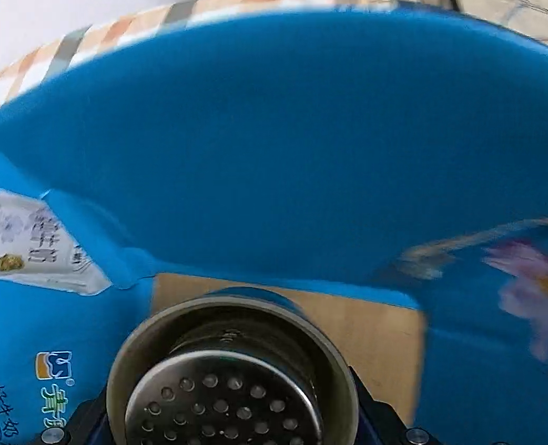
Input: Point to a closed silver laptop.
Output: Not found.
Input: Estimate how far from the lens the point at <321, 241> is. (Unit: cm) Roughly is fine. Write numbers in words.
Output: Twelve centimetres.
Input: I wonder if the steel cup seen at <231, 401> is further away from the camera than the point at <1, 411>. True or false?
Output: False.
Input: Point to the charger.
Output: Not in this picture.
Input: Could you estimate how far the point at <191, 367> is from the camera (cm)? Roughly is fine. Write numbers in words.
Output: Six centimetres.
